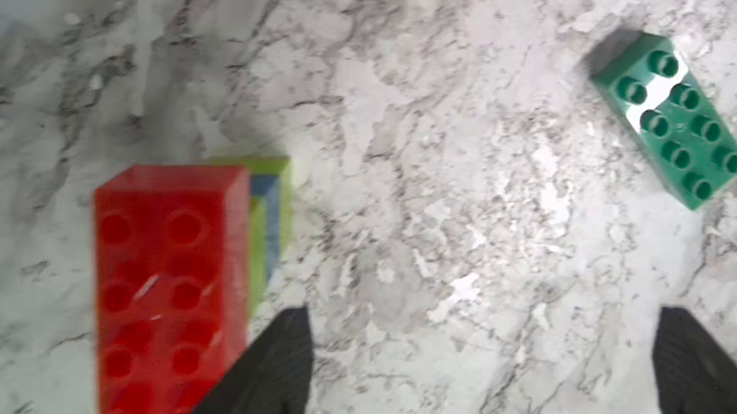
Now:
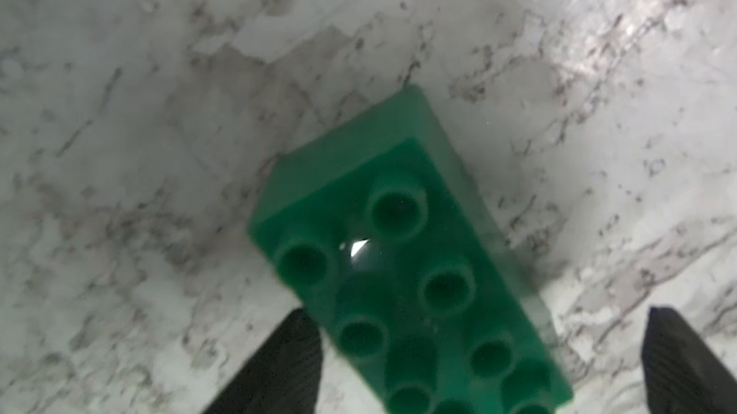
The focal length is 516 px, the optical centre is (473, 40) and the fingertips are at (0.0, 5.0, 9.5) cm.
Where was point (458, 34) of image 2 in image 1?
[660, 7]
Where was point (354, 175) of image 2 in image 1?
[645, 56]
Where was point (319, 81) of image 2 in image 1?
[606, 36]
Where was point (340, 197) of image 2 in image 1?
[641, 67]
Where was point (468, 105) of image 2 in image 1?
[669, 38]
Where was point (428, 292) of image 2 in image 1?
[684, 104]
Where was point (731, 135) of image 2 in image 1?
out of view
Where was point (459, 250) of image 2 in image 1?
[690, 83]
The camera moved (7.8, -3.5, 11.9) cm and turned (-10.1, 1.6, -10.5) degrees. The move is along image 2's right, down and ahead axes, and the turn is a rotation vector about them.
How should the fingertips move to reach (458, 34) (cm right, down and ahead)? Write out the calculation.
In image 1: (660, 7)
Lens distortion: small
With the camera's turn undone = (660, 7) rotated by (10.1, -1.6, 10.5) degrees = (659, -51)
Parallax in x = 659 − 458 = 201 px
Pixels from centre = 659 − 473 = 186 px
Depth = (focal length × move right − pixels from centre × move ahead) ÷ parallax = (516 × 7.8 − 186 × 11.9) ÷ 201 = (4024.8 − 2213.4) ÷ 201 = 1811.4 ÷ 201 = 9.0 cm
Right of the camera = (x − centre x) × depth ÷ focal length = (458 − 473) × 9.0 ÷ 516 = -0.3 cm
Down from the camera = (y − centre y) × depth ÷ focal length = (34 − 40) × 9.0 ÷ 516 = -0.1 cm
Offset = (right, down, depth) − fingertips = (-0.3, -0.1, 9.0) − (0.0, 5.0, 9.5) = (-0.3, -5.1, -0.5) cm
Would the fingertips close on that exact spot? no
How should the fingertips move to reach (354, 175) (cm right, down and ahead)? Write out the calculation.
In image 1: (645, 56)
Lens distortion: small
With the camera's turn undone = (645, 56) rotated by (10.1, -1.6, 10.5) degrees = (633, -5)
Parallax in x = 633 − 354 = 279 px
Pixels from centre = 633 − 473 = 160 px
Depth = (focal length × move right − pixels from centre × move ahead) ÷ parallax = (516 × 7.8 − 160 × 11.9) ÷ 279 = (4024.8 − 1904) ÷ 279 = 2120.8 ÷ 279 = 7.6 cm
Right of the camera = (x − centre x) × depth ÷ focal length = (354 − 473) × 7.6 ÷ 516 = -1.8 cm
Down from the camera = (y − centre y) × depth ÷ focal length = (175 − 40) × 7.6 ÷ 516 = 2.0 cm
Offset = (right, down, depth) − fingertips = (-1.8, 2.0, 7.6) − (0.0, 5.0, 9.5) = (-1.8, -3.0, -1.9) cm
Would the fingertips close on that exact spot? no
